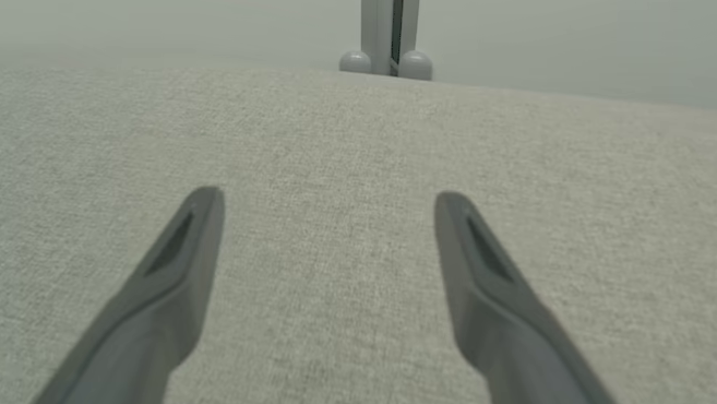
Give the depth of the spot at <183, 288> relative to the camera. Measure in centimeters.
7.9 centimetres

Farther one, the spot at <115, 72> or the spot at <515, 301>?
the spot at <115, 72>

Of the spot at <183, 299> and the spot at <59, 40>, which has the smaller depth?
the spot at <183, 299>

